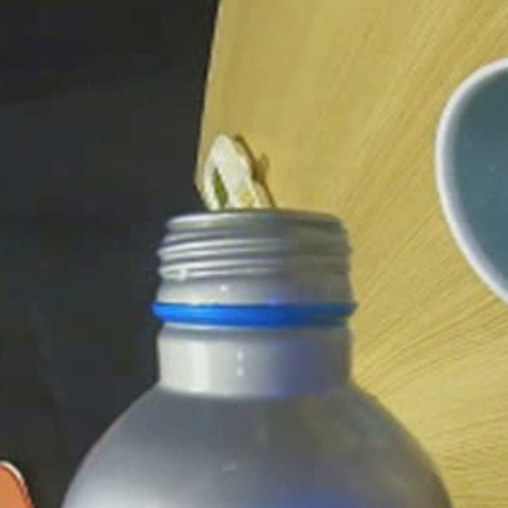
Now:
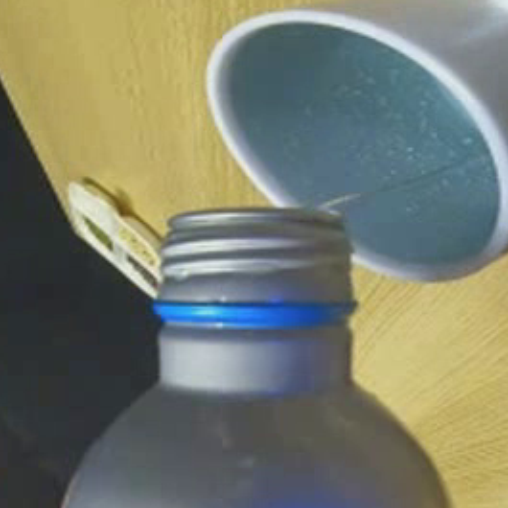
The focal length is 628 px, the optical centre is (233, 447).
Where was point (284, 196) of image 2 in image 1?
[452, 211]
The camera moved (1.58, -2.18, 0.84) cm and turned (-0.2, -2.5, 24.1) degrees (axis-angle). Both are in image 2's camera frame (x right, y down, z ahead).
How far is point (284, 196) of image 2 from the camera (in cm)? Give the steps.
Match in image 1: (452, 211)
Lens distortion: too large to triangulate
Estimated depth ≈ 10.3 cm
